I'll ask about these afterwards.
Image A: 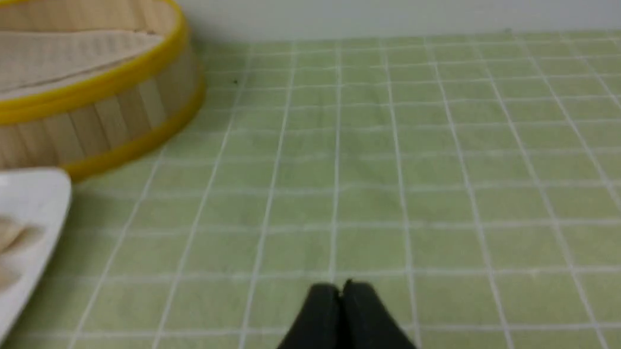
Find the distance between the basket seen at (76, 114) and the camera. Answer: The distance between the lens and the basket seen at (76, 114) is 39.4 centimetres.
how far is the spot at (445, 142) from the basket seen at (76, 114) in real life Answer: The distance from the basket seen at (76, 114) to the spot at (445, 142) is 27.9 centimetres.
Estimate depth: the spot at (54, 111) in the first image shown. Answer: The distance between the lens and the spot at (54, 111) in the first image shown is 38.5 centimetres.
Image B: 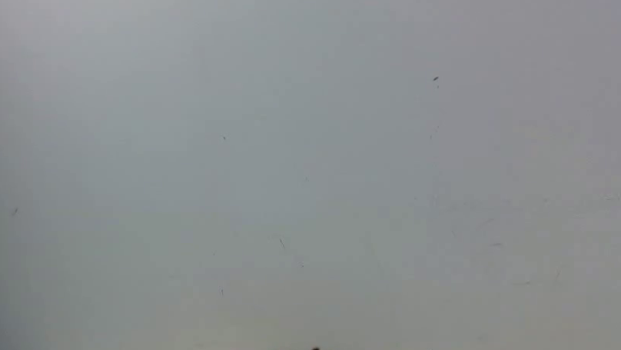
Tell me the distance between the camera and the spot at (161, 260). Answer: Looking through the camera, the spot at (161, 260) is about 91.7 centimetres away.
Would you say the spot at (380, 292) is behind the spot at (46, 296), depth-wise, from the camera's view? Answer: No
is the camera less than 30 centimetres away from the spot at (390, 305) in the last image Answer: No
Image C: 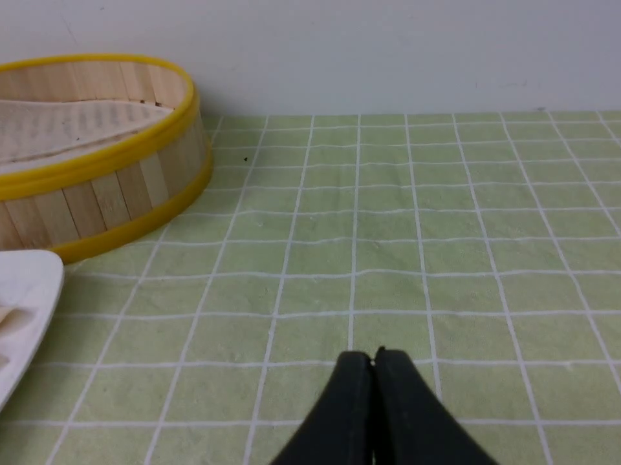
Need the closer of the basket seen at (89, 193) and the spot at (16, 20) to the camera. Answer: From the camera's viewpoint, the closer of the basket seen at (89, 193) and the spot at (16, 20) is the basket seen at (89, 193).
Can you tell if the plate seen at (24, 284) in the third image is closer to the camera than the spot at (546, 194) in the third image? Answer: Yes
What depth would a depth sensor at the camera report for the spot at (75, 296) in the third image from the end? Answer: Relative to the camera, the spot at (75, 296) in the third image from the end sits at a depth of 32.7 centimetres.
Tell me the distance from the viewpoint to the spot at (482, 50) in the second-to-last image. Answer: In camera coordinates, the spot at (482, 50) in the second-to-last image has a depth of 65.4 centimetres.
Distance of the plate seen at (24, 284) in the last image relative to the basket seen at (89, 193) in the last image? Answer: The Euclidean distance from the basket seen at (89, 193) in the last image to the plate seen at (24, 284) in the last image measures 7.2 centimetres.
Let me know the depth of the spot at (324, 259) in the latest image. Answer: The spot at (324, 259) in the latest image has a depth from the camera of 40.8 centimetres.
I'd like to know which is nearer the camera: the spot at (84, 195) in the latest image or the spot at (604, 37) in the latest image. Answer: The spot at (84, 195) in the latest image and the spot at (604, 37) in the latest image differ in depth, and the closer of them is the spot at (84, 195) in the latest image.
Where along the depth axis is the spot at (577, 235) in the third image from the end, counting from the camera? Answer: From where the picture was taken, the spot at (577, 235) in the third image from the end is about 33.4 centimetres away.
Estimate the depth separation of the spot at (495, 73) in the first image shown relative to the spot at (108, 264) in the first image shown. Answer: The depth offset of the spot at (495, 73) in the first image shown relative to the spot at (108, 264) in the first image shown is 16.7 centimetres.
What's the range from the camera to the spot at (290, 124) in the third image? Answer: From where the picture was taken, the spot at (290, 124) in the third image is about 60.6 centimetres away.
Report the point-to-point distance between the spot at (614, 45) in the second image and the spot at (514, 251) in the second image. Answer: The distance from the spot at (614, 45) in the second image to the spot at (514, 251) in the second image is 20.1 centimetres.
